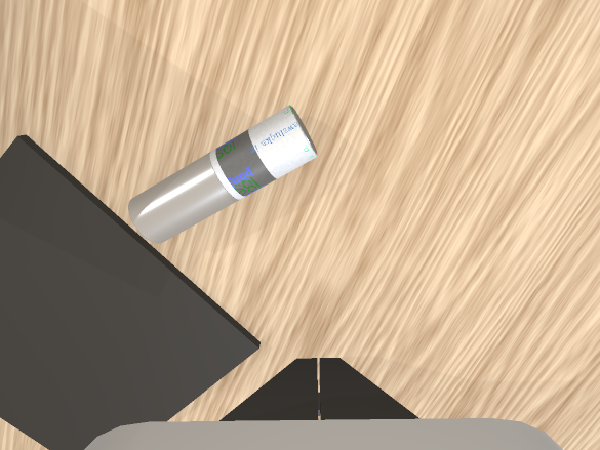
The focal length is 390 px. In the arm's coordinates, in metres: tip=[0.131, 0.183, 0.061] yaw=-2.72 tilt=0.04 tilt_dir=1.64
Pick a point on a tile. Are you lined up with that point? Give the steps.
Tile: at (87, 313)
Where the gripper would land: (318, 349)
Error right in the image ≈ -0.073 m
Error up in the image ≈ 0.016 m
Image right, in the arm's axes = (cos(yaw), sin(yaw)) = (cos(-2.72), sin(-2.72)) = (-0.912, -0.409)
Image up, in the arm's axes = (-sin(yaw), cos(yaw)) = (0.409, -0.912)
Move = error right · image right + error up · image up = -0.073 · (-0.912, -0.409) + 0.016 · (0.409, -0.912) = (0.073, 0.015) m
New position = tip + move = (0.131, 0.183) + (0.073, 0.015) = (0.204, 0.198) m
Distance to move = √(0.073² + 0.015²) = 0.075 m
Lined up (within 0.02 m)? 0.075 ≥ 0.02, so no
